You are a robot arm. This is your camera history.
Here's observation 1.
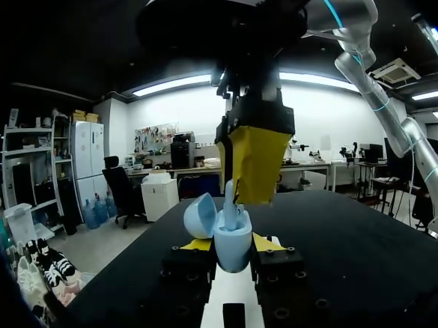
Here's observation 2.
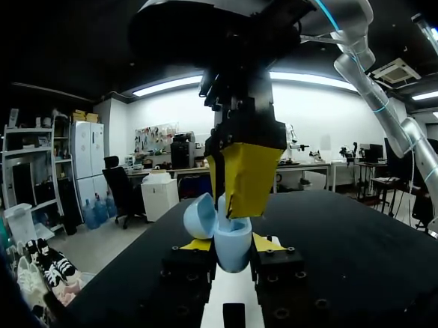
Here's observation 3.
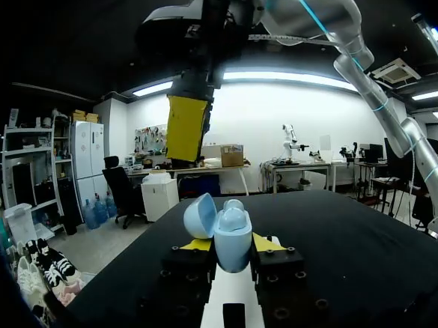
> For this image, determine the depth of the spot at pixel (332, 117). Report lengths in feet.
9.0 feet
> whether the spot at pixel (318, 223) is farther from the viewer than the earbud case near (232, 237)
Yes
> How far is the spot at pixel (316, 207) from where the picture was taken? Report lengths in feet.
1.4 feet
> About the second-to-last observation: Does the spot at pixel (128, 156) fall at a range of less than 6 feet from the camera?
No
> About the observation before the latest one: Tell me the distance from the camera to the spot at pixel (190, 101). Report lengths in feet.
10.5 feet
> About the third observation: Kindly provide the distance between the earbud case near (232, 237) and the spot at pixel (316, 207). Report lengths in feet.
1.6 feet
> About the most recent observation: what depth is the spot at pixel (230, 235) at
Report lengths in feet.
0.3 feet
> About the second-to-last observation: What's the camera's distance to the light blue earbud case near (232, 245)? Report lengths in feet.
0.3 feet
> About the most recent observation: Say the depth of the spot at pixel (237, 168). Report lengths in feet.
8.1 feet
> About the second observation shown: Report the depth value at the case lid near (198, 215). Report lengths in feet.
0.3 feet
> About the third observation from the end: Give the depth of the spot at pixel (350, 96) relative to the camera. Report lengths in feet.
8.6 feet
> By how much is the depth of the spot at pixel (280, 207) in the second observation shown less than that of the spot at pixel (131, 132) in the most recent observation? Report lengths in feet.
9.8 feet
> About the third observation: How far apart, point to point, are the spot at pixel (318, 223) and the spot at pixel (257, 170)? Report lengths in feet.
9.1 feet
